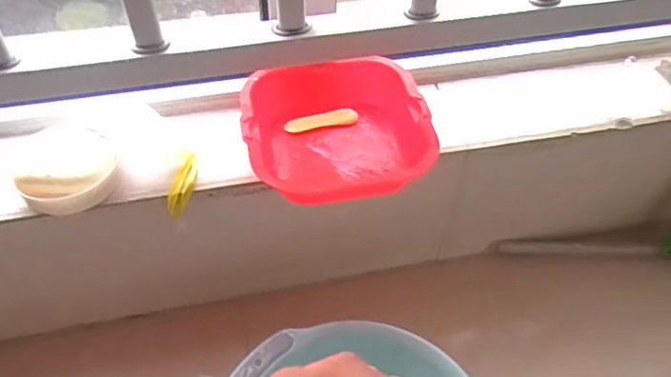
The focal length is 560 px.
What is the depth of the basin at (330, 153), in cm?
60.3
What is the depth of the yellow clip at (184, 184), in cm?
58.3
